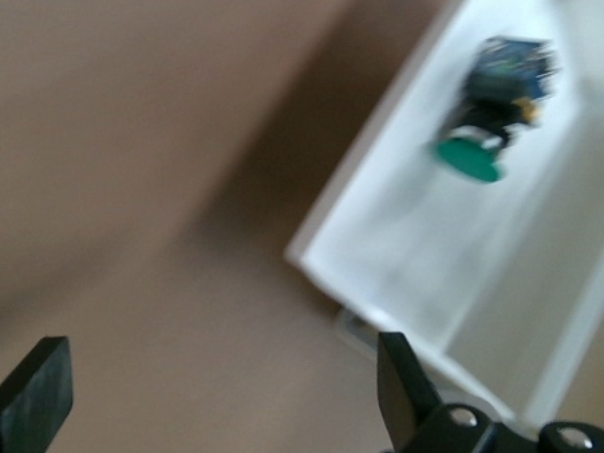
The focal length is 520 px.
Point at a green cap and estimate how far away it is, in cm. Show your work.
Position in the image: (465, 156)
Edge pixels: (439, 143), (502, 174)
Span in the image = √((502 - 439)² + (174 - 143)²) = 70 px
True span ≈ 3.6 cm
Depth = focal length · true span / span in the image = 520 · 3.6 / 70 = 26.7 cm
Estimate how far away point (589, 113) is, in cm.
39.6
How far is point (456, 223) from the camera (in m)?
0.332
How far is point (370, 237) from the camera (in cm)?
27.9
